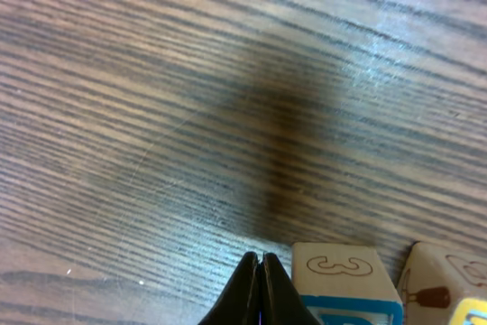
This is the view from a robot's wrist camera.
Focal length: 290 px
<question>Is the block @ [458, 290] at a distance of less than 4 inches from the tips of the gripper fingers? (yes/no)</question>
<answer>Yes.</answer>
